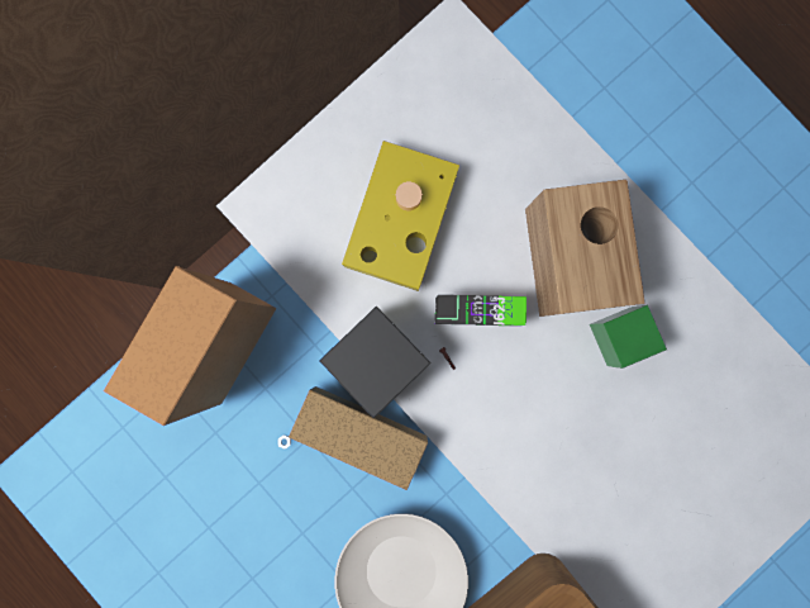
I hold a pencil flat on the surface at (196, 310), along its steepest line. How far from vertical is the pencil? about 90°
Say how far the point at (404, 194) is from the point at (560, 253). about 13.3 centimeters
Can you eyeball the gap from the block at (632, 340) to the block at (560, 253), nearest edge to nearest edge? about 0.5 centimeters
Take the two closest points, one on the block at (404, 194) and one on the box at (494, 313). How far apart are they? about 1.6 centimeters
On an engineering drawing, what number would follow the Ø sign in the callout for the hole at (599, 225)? about 2.9 centimeters
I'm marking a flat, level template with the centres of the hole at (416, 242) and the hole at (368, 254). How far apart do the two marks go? about 4.0 centimeters
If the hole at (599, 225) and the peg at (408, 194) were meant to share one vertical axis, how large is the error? about 14.7 centimeters
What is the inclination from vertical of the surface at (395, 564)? about 90°
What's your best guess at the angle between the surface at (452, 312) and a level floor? about 0°
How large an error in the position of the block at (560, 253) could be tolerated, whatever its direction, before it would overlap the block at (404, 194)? about 6.6 centimeters
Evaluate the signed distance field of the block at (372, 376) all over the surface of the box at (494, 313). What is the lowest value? about 2.5 centimeters
